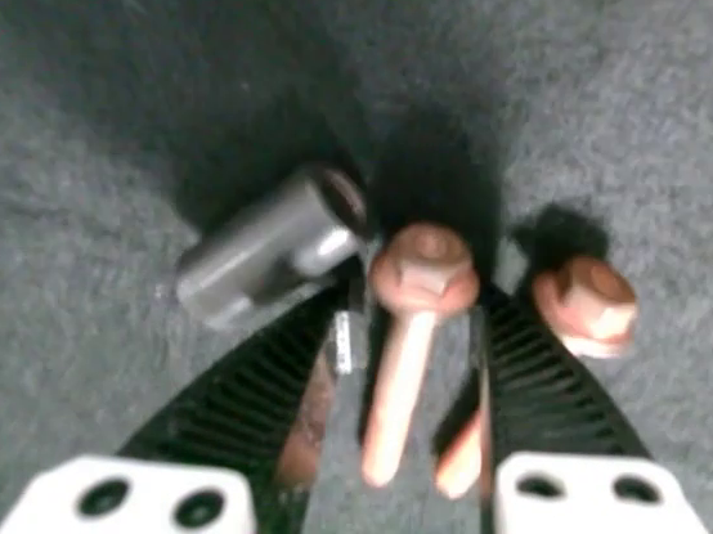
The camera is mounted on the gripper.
[request] Let's figure out how wide the loose sleeve is. No need to be exact.
[reply] about 2 cm
[request] Please compute the straight-line distance between the black cloth at (666, 71) and the loose sleeve at (260, 256). No need to be exact.
[reply] about 8 cm
[request] What's your best estimate of how long the loose sleeve is? No need to be exact.
[reply] about 4 cm
